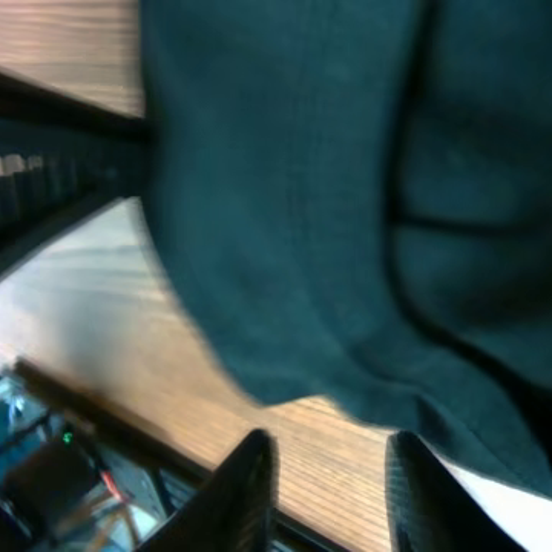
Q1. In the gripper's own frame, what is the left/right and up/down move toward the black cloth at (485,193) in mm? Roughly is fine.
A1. right by 32 mm; up by 44 mm

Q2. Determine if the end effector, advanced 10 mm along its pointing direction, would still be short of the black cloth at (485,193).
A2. yep

